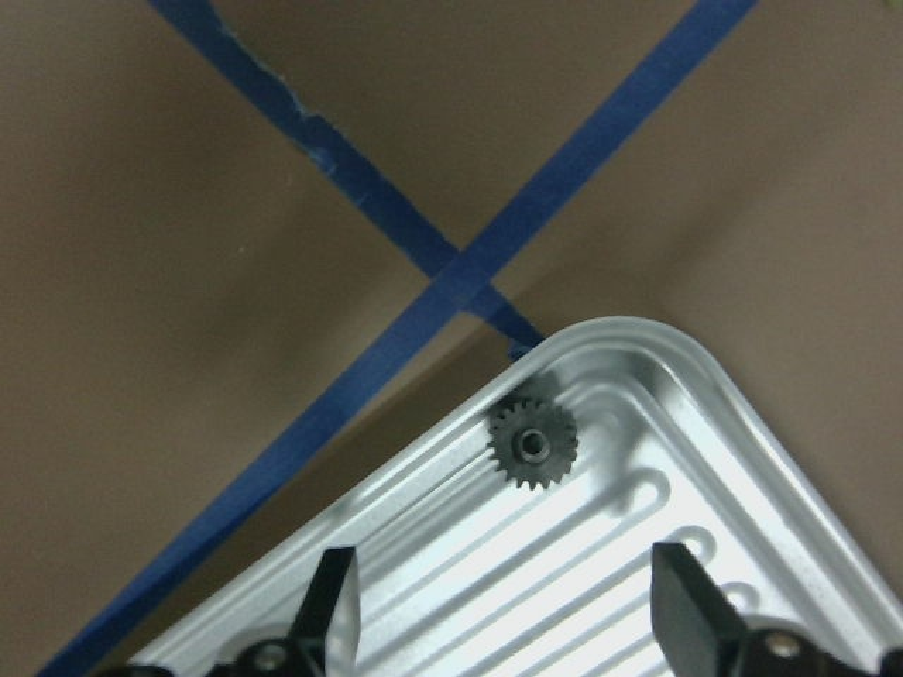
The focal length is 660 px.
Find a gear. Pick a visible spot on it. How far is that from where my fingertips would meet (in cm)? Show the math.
Where the fingertips would meet: pixel (502, 574), depth ≈ 16.0 cm
Gear: pixel (534, 433), depth ≈ 15.9 cm
Ahead = object depth - fingertip depth = 15.9 - 16.0 = -0.1 cm
Right of the fingertips ≈ 0.8 cm
Down from the fingertips ≈ -3.5 cm
Total distance = sqrt(ahead^2 + right^2 + down^2) = sqrt((-0.1)^2 + 0.8^2 + (-3.5)^2) = 3.6 cm
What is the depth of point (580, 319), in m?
0.164
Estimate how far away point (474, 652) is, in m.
0.180
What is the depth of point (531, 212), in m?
0.159
